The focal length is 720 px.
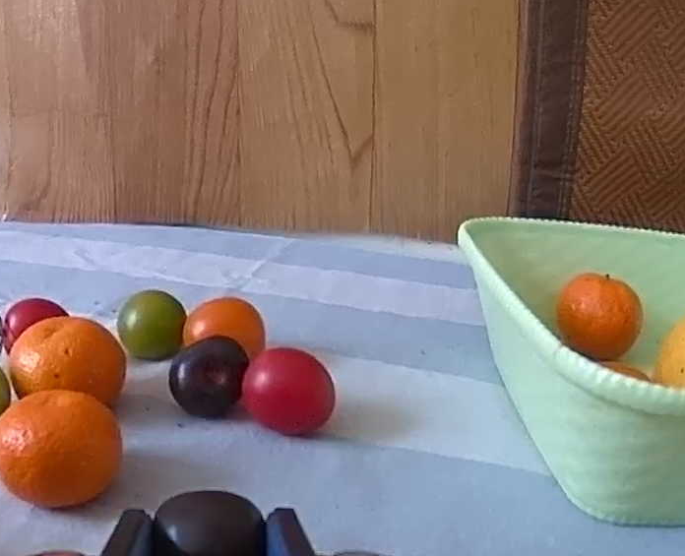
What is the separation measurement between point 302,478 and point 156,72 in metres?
0.345

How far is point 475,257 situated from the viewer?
0.270m

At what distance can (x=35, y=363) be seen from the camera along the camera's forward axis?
0.749ft

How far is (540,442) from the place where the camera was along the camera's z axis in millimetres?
237

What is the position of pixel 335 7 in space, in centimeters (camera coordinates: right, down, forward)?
(0.0, -17.1, 44.5)

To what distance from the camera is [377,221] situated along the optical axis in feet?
1.607

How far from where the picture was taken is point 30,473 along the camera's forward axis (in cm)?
18.4

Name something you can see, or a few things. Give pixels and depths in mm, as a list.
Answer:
- dark plum (208, 544): 128 mm
- small mandarin (598, 315): 300 mm
- small orange tomato (224, 325): 276 mm

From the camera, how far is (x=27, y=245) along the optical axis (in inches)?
17.25

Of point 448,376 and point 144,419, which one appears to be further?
point 448,376

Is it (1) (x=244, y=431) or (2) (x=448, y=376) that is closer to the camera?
(1) (x=244, y=431)

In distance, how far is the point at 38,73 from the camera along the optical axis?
48.8cm

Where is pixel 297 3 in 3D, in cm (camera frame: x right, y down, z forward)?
(-2.3, -17.6, 44.8)

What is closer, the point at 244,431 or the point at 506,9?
the point at 244,431

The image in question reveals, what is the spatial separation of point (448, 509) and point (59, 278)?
25.9cm

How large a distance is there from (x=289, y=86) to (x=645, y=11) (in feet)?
0.763

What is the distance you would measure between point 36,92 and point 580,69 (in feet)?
1.219

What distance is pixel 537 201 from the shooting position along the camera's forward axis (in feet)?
1.496
